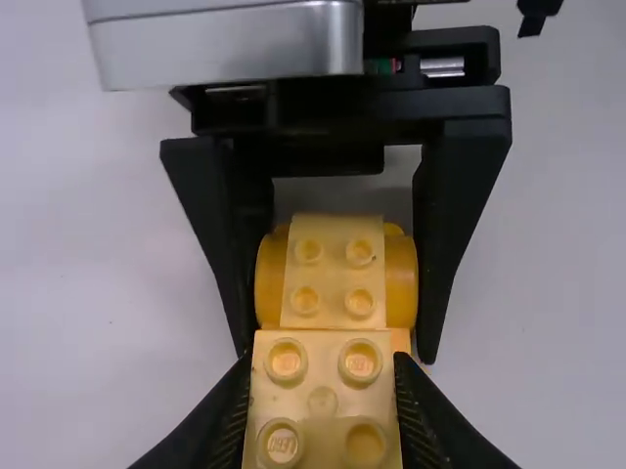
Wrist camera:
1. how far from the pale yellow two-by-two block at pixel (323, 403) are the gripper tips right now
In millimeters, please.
roughly 13 mm
